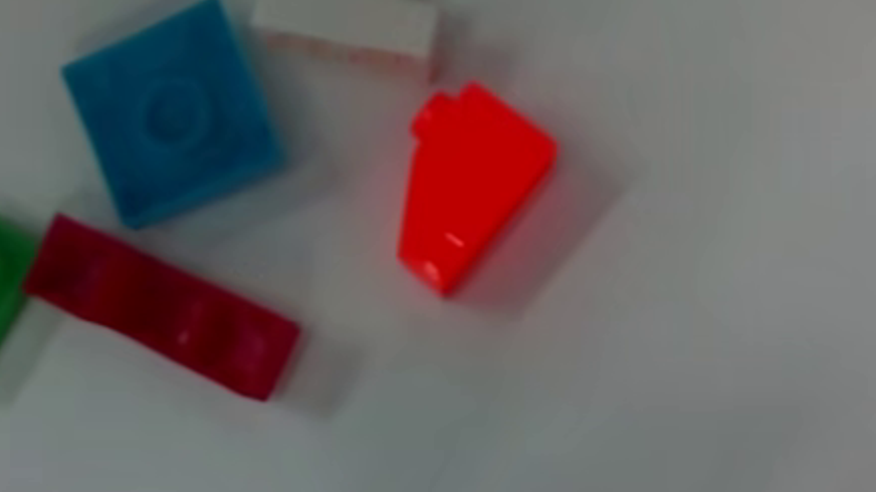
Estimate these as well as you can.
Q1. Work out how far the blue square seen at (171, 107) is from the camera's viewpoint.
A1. 218 mm

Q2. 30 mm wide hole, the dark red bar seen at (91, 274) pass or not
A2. Yes

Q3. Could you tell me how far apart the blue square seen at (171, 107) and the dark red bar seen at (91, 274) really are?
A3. 33 mm

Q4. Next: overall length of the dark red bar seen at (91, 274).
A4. 49 mm

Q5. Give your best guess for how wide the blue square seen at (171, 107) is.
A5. 31 mm

